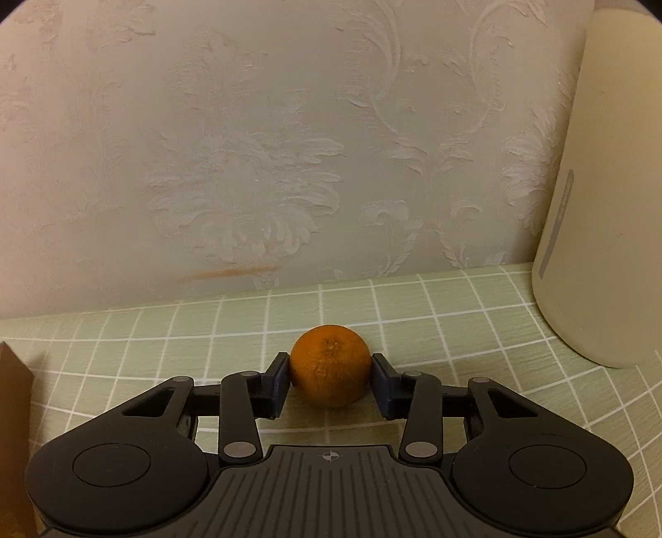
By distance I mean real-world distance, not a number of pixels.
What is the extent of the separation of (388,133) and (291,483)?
0.641 feet

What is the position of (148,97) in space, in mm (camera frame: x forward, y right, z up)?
(151, -119, 123)

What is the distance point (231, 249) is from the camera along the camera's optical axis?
23.3 centimetres

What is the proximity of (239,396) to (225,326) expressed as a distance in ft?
0.46

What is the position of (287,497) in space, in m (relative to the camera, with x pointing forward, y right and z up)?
(0.045, -0.007, -0.037)

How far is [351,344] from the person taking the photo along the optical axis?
0.424 feet

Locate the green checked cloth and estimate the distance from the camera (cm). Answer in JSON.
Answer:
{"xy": [455, 331], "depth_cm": 18.9}

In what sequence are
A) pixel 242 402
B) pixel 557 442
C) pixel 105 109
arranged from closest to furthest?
pixel 557 442 < pixel 242 402 < pixel 105 109

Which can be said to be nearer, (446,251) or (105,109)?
(105,109)

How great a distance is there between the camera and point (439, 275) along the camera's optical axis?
232mm

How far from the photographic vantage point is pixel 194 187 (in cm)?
19.8

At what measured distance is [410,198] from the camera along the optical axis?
0.703 ft

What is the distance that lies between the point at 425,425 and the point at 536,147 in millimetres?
227

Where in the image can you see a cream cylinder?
(600, 207)

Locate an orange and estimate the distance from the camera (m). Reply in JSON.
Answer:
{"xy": [330, 364], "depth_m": 0.123}

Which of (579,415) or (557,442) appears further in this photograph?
(579,415)

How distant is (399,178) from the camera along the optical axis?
0.668 feet

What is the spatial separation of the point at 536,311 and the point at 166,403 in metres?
0.23

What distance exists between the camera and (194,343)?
0.20 meters

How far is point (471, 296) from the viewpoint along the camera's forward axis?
21.2 cm
